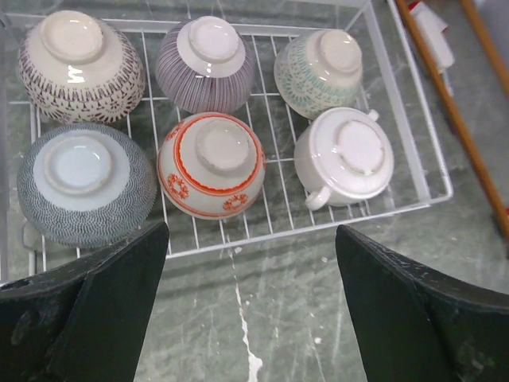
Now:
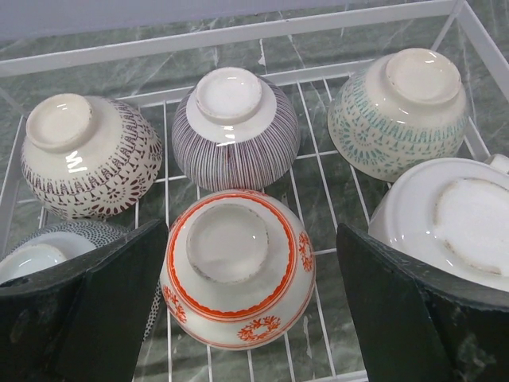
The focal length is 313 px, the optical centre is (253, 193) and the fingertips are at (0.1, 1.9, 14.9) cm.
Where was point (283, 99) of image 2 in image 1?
[247, 48]
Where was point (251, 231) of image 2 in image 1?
[238, 139]
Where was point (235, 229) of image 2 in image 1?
[227, 137]
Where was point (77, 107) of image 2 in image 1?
[89, 26]
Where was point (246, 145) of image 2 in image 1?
[225, 80]
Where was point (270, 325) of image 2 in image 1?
[242, 200]
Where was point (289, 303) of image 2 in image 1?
[253, 188]
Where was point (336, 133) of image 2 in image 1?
[281, 80]
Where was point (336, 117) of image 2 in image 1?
[282, 69]
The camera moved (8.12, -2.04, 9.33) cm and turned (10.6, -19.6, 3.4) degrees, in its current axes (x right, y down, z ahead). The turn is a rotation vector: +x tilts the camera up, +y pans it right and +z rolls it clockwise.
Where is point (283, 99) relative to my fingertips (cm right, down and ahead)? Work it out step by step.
In image 1: (247, 48)
Lens distortion: small
Corrected for the turn = (247, 48) rotated by (-10.6, 19.6, -3.4) degrees = (348, 106)
Disparity in x = 348 - 283 = 65 px
Pixels from centre = 348 - 253 = 95 px
Depth = (focal length * move right - pixels from centre * move ahead) / disparity = (313 * 8.12 - 95 * 9.33) / 65 = (2541.56 - 886.35) / 65 = 1655.21 / 65 = 25.5 cm
Right of the camera = (x - centre x) * depth / focal length = (283 - 253) * 25.5 / 313 = 2.4 cm
Down from the camera = (y - centre y) * depth / focal length = (99 - 193) * 25.5 / 313 = -7.7 cm
From the fingertips = (right, down, depth) - fingertips = (2.4, -7.7, 25.5) - (0.1, 1.9, 14.9) = (2.3, -9.6, 10.6) cm
Is that point where the fingertips would close? no
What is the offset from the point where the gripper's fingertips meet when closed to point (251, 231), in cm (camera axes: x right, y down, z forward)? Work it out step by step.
In image 1: (238, 139)
Lens distortion: small
Corrected for the turn = (238, 139) rotated by (-10.6, 19.6, -3.4) degrees = (346, 195)
Disparity in x = 346 - 251 = 95 px
Pixels from centre = 346 - 253 = 93 px
Depth = (focal length * move right - pixels from centre * move ahead) / disparity = (313 * 8.12 - 93 * 9.33) / 95 = (2541.56 - 867.69) / 95 = 1673.87 / 95 = 17.6 cm
Right of the camera = (x - centre x) * depth / focal length = (251 - 253) * 17.6 / 313 = -0.1 cm
Down from the camera = (y - centre y) * depth / focal length = (231 - 193) * 17.6 / 313 = 2.1 cm
From the fingertips = (right, down, depth) - fingertips = (-0.1, 2.1, 17.6) - (0.1, 1.9, 14.9) = (-0.2, 0.2, 2.7) cm
Is that point where the fingertips would close? no
